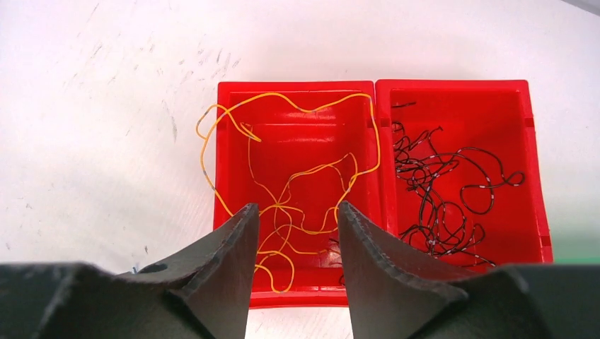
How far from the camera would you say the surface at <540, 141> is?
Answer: 31.1 centimeters, roughly.
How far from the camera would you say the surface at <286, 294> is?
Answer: 24.2 centimeters, roughly.
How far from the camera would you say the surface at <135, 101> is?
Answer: 31.1 centimeters, roughly.
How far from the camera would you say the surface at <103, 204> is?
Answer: 29.5 centimeters, roughly.
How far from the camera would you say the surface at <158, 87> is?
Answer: 31.3 centimeters, roughly.
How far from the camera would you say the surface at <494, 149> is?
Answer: 25.5 centimeters, roughly.
